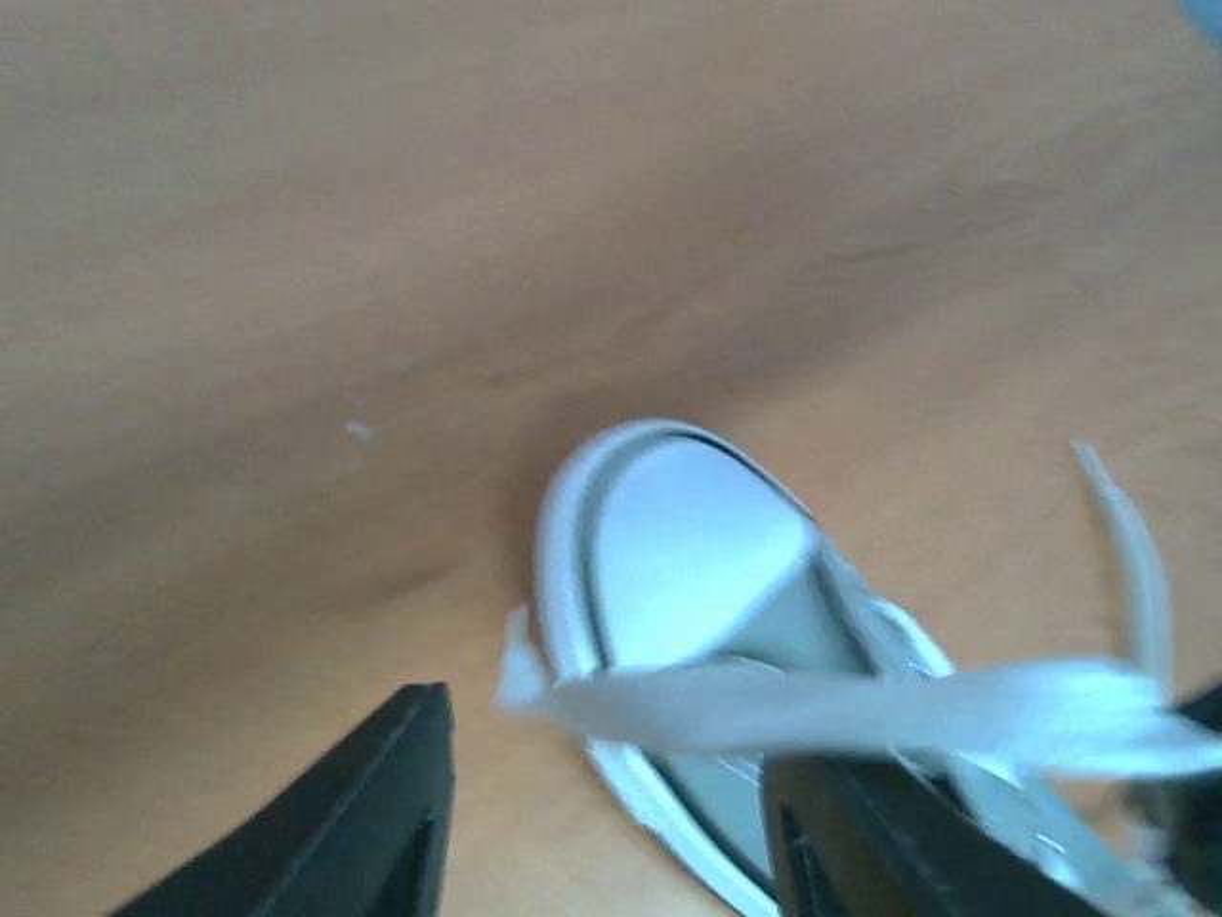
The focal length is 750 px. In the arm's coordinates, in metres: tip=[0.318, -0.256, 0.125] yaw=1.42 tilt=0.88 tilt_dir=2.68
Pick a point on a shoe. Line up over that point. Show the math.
Shoe: pixel (718, 644)
Spot straight below the gripper: (460, 749)
Offset right in the image ≈ 0.054 m
Offset up in the image ≈ 0.023 m
Image right, in the arm's axes = (cos(yaw), sin(yaw)) = (cos(1.42), sin(1.42)) = (0.150, 0.989)
Image up, in the arm's axes = (-sin(yaw), cos(yaw)) = (-0.989, 0.150)
Move = offset right · image right + offset up · image up = 0.054 · (0.150, 0.989) + 0.023 · (-0.989, 0.150) = (-0.015, 0.057) m
New position = tip + move = (0.318, -0.256) + (-0.015, 0.057) = (0.303, -0.199) m
Length of the move = √((-0.015)² + 0.057²) = 0.059 m
Lined up before moving (within 0.02 m)? 0.059 ≥ 0.02, so no
